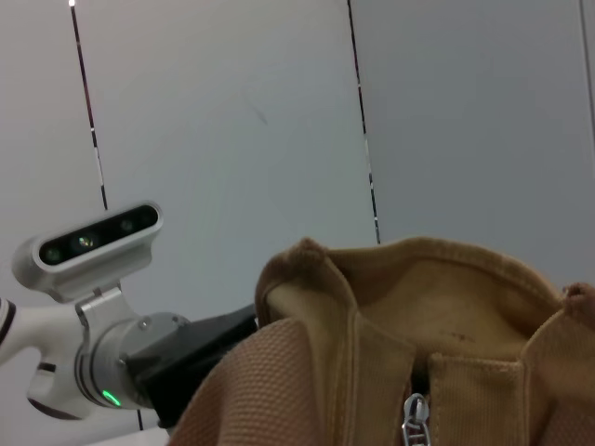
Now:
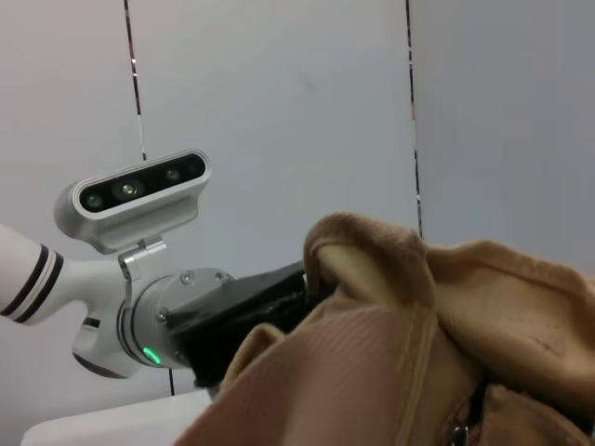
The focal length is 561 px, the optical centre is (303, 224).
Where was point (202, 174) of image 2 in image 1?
[155, 223]
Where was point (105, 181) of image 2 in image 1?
[63, 236]
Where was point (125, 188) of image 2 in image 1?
[82, 240]
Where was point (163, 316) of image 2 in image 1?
[122, 361]
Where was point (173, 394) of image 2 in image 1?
[141, 429]
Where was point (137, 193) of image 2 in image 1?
[93, 245]
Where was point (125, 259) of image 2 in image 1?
[83, 307]
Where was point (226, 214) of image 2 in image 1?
[188, 246]
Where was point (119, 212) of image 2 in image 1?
[76, 264]
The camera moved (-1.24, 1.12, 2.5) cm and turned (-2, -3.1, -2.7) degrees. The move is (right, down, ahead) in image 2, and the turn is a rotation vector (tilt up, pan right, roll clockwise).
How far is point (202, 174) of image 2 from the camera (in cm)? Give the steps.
Match in image 1: (155, 223)
Lens distortion: small
With the camera's turn undone = (155, 223) rotated by (2, 3.1, 2.7) degrees = (188, 197)
Parallax in y = 197 - 174 = 23 px
Pixels from centre = 197 - 224 = -27 px
Depth = (focal length * move down - pixels from centre * move ahead) / parallax = (561 * 1.12 - (-27) * 2.5) / 23 = (628.32 - (-67.5)) / 23 = 695.82 / 23 = 30.3 cm
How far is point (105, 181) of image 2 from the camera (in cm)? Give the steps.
Match in image 1: (63, 236)
Lens distortion: small
With the camera's turn undone = (63, 236) rotated by (2, 3.1, 2.7) degrees = (98, 206)
Parallax in y = 206 - 181 = 25 px
Pixels from centre = 206 - 224 = -18 px
Depth = (focal length * move down - pixels from centre * move ahead) / parallax = (561 * 1.12 - (-18) * 2.5) / 25 = (628.32 - (-45)) / 25 = 673.32 / 25 = 26.9 cm
